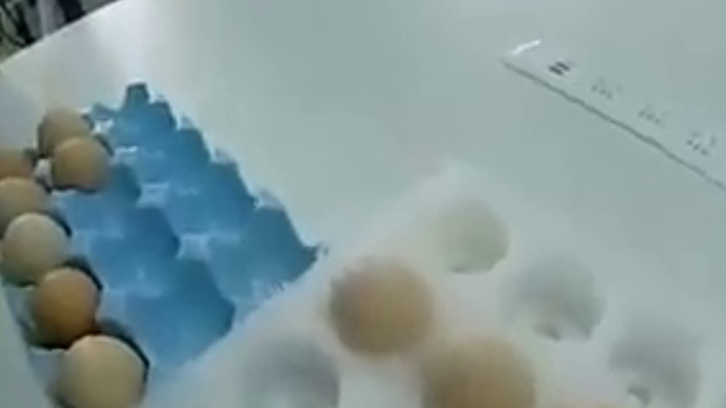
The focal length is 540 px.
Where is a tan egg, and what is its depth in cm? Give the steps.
Location: (475, 378)
Endpoints: (424, 388), (534, 388)
Apparent size = 534 - 424 = 110 px
Actual size ≈ 4.1 cm
Distance from the camera = focal length · actual size / apparent size = 540 · 4.1 / 110 = 20.1 cm
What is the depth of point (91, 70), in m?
0.43
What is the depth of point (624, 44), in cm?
44.2
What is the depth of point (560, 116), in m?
0.37
